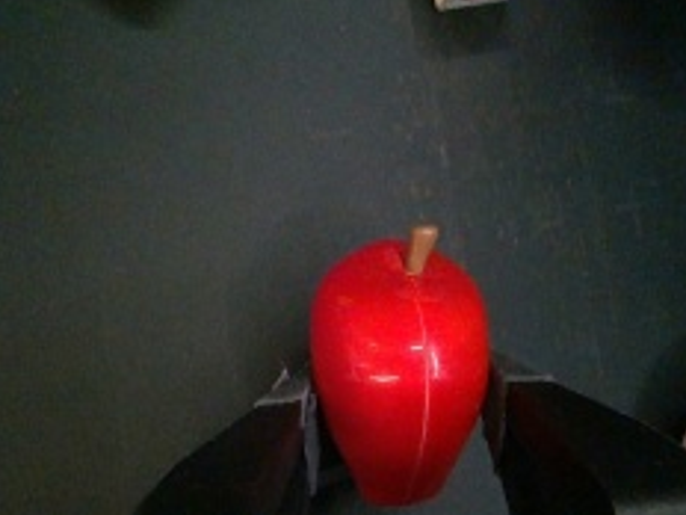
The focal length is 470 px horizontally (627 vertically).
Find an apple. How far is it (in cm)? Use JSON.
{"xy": [400, 332], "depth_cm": 11.2}
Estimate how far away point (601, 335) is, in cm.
23.4
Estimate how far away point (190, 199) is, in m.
0.190
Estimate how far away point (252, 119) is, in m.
0.202
